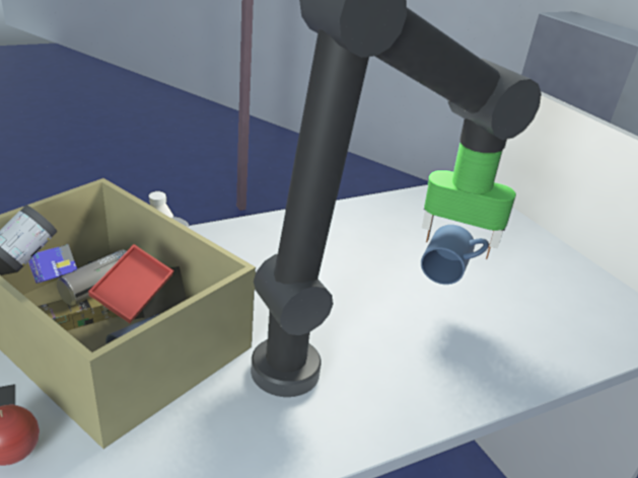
### I need to know which is nearer the camera, the mug located at (446,262) or the box located at (52,263).
the box

### i need the depth for the spot at pixel (474,285)
Answer in inches.
about 50.0 in

### what depth is the spot at pixel (478,340) at
Answer in inches.
about 44.1 in

### how far away is the box located at (52,263) from the spot at pixel (474,285)
Answer in inches.
about 32.1 in

### Could you estimate how much farther the spot at pixel (613,457) is from the camera than the spot at pixel (301,282) in inches?
about 22.3 in

### Is the spot at pixel (45,310) located more distant from the camera compared to the spot at pixel (111,232)?
no

### I'd like the distance from the camera to the tray located at (131,284). Answer in inches.
about 37.9 in

